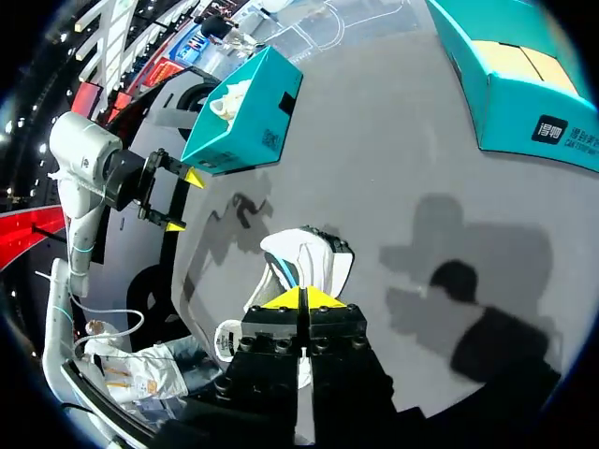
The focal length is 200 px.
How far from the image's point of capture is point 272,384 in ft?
0.153

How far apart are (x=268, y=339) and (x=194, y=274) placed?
0.682 meters

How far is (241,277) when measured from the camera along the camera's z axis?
43.6cm

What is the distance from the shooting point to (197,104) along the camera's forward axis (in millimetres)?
2059

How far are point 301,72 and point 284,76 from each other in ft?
0.275

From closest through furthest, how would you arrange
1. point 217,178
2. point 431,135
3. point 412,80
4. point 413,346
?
point 413,346 < point 431,135 < point 412,80 < point 217,178

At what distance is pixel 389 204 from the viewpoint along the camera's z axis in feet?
0.871

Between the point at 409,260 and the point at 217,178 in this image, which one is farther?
the point at 217,178

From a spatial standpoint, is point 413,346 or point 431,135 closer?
point 413,346

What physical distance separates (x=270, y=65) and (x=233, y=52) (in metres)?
4.430

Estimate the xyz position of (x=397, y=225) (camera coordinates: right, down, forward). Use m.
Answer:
(0.128, 0.014, 0.252)

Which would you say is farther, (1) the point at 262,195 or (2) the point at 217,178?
(2) the point at 217,178

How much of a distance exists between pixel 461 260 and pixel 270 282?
0.853 feet

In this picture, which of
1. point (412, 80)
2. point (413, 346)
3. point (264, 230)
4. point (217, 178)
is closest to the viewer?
point (413, 346)

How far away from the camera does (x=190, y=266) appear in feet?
2.128

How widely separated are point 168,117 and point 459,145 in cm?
91.1

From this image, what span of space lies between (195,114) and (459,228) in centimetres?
86.5

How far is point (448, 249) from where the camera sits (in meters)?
0.200

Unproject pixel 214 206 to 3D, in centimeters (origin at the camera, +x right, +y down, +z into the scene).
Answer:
(-28.8, -3.0, 59.9)

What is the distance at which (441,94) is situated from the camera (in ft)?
0.750

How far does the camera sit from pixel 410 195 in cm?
24.8

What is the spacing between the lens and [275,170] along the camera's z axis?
0.440 metres

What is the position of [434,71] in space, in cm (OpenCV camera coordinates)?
(24.4, -26.9, 23.6)
